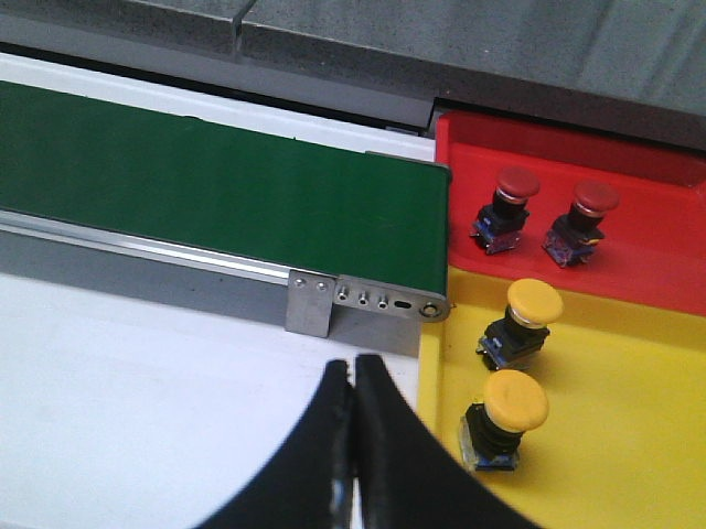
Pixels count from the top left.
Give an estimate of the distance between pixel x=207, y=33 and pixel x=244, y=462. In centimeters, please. Looks like 44.6 centimeters.
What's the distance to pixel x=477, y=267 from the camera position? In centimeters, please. Pixel x=477, y=267 sits about 44.8 centimeters away.
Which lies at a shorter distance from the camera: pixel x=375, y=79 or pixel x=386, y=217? Pretty sure it's pixel x=386, y=217.
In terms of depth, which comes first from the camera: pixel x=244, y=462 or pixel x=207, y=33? Pixel x=244, y=462 is in front.
